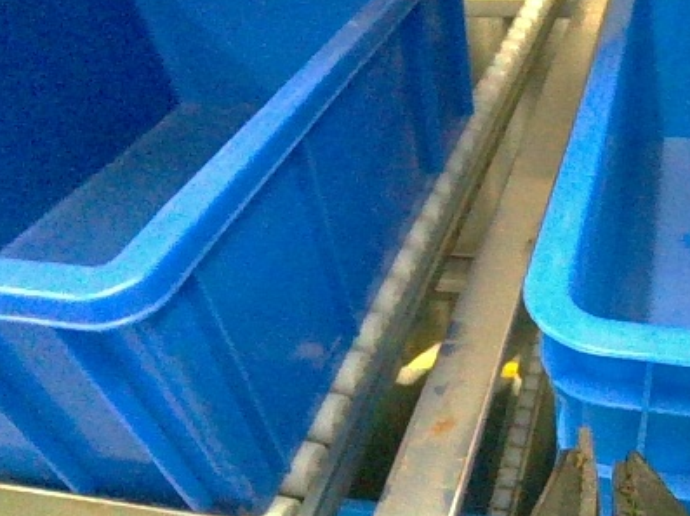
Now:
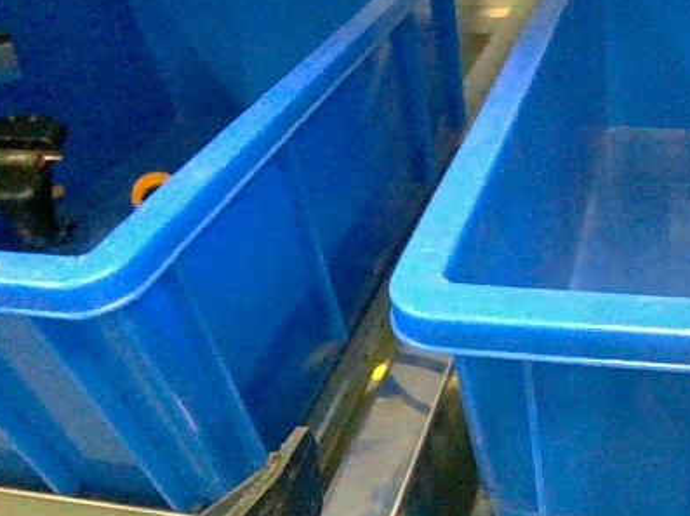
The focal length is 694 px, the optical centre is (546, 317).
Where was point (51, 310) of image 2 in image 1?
[73, 321]
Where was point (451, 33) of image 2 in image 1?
[458, 18]
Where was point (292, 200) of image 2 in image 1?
[307, 198]
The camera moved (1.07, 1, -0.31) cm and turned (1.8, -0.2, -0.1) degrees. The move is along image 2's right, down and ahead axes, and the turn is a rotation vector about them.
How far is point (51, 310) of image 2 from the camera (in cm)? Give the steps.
Match in image 1: (73, 321)
Lens distortion: too large to triangulate
Estimated depth ~ 23.1 cm
